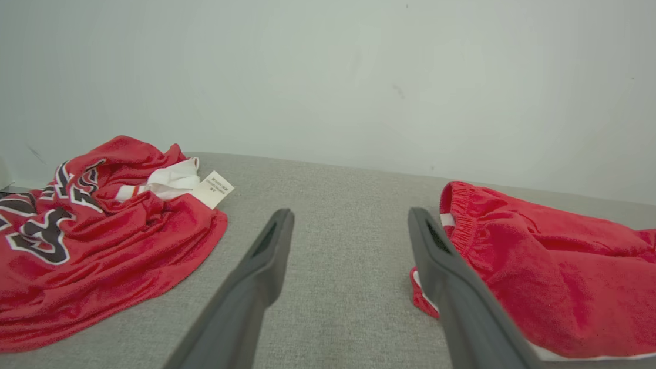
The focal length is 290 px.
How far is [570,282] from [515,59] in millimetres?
587

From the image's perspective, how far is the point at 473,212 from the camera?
0.259m

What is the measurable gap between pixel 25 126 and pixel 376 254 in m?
0.898

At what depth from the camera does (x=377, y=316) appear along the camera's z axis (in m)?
0.206

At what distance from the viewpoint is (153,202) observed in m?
0.252

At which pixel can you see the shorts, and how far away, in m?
(555,275), 0.172 m

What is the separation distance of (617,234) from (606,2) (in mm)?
613

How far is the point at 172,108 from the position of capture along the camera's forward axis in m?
0.661

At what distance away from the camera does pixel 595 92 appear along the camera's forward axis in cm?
62.0

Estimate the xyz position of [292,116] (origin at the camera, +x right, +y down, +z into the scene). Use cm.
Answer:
(-8.1, -15.5, 66.3)

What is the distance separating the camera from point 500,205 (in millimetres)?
256

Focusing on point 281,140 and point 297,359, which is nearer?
point 297,359

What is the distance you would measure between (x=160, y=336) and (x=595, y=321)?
0.874ft

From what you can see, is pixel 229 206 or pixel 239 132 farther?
pixel 239 132

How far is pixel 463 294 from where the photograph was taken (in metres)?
0.067

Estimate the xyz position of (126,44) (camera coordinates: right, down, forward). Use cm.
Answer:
(-41.7, -28.9, 59.5)

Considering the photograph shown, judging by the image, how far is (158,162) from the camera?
0.320m

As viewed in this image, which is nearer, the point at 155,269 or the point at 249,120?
the point at 155,269
